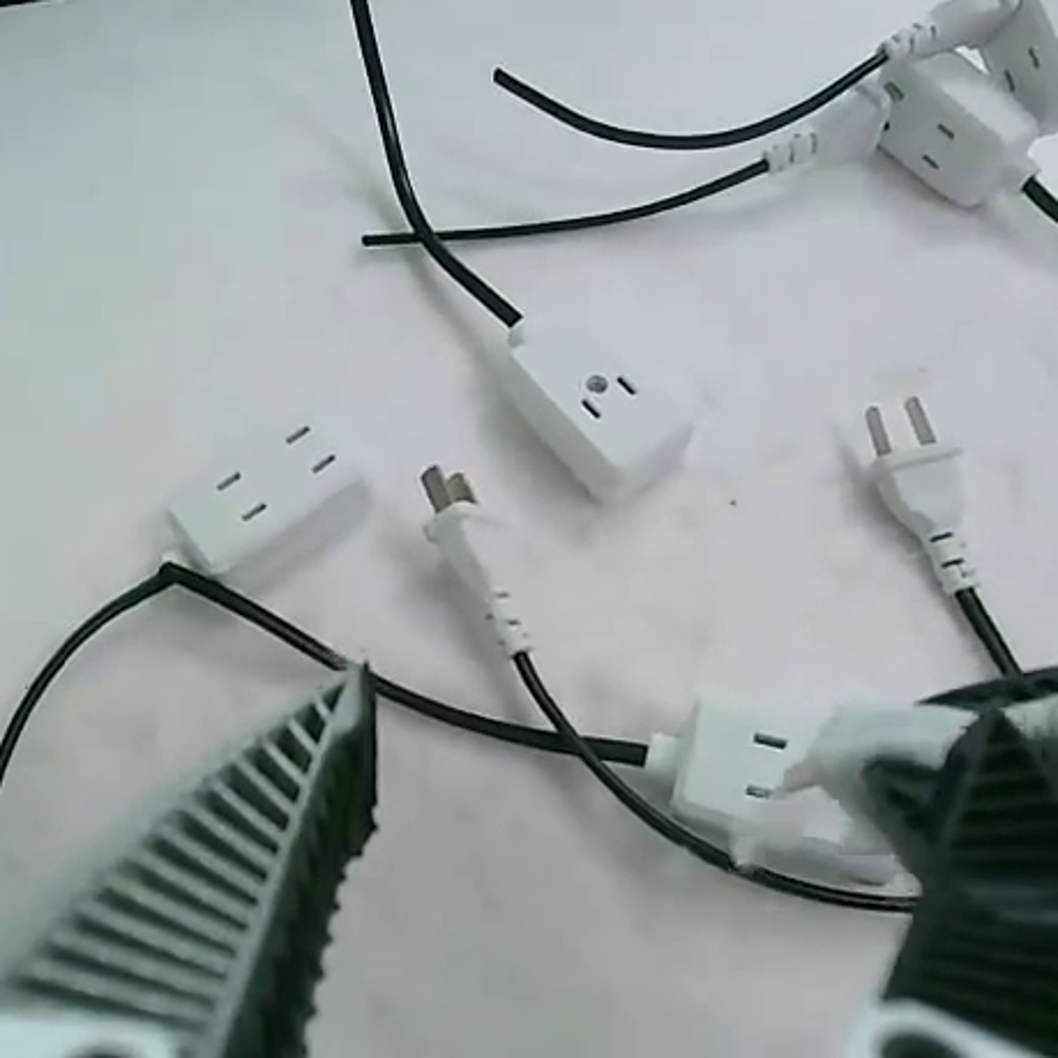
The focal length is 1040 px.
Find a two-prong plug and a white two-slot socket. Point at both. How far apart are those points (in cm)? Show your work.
Two-prong plug: pixel (918, 480), depth ≈ 27.2 cm
White two-slot socket: pixel (282, 492), depth ≈ 27.2 cm
Offset across the image ≈ 16.6 cm
Depth offset = 27.2 - 27.2 = 0.0 cm
Straight-line distance = √(offset across the image² + depth offset²) = √(16.6² + 0.0²) = 16.6 cm
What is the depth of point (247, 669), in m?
0.264
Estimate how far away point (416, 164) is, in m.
0.349
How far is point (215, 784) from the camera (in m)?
0.101
